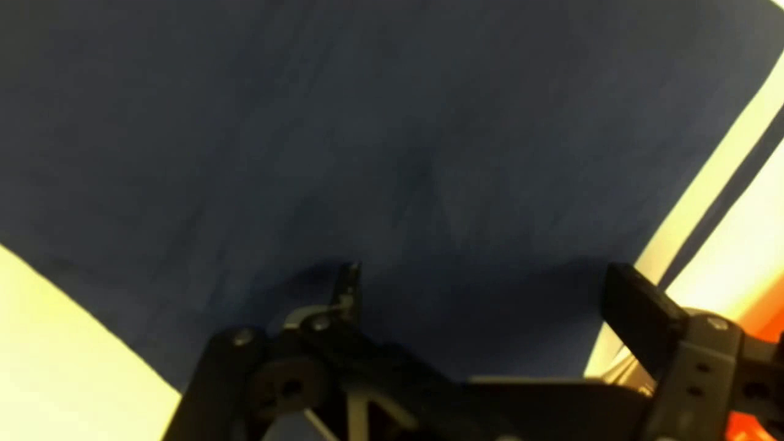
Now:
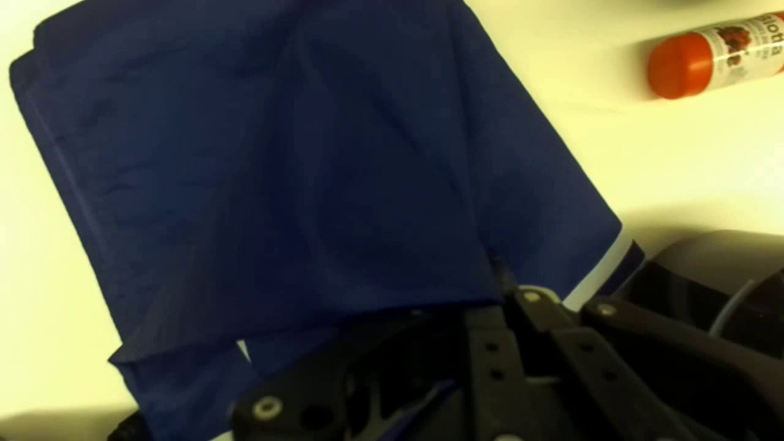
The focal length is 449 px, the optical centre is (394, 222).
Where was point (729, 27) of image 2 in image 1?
out of view
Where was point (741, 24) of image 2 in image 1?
out of view
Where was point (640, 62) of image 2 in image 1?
out of view
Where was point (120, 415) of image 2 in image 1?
out of view
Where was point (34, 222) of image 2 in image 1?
[119, 392]
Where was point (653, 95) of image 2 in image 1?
out of view
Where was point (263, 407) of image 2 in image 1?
on the gripper
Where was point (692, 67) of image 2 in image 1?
out of view
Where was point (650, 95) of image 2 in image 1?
out of view
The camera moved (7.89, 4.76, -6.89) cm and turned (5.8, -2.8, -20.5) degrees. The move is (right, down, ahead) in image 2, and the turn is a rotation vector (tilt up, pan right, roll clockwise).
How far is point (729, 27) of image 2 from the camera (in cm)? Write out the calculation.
Same point in image 1: out of view, so can't triangulate
Depth ≈ 22.4 cm
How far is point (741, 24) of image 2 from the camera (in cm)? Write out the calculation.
Same point in image 1: out of view, so can't triangulate
Depth ≈ 22.4 cm
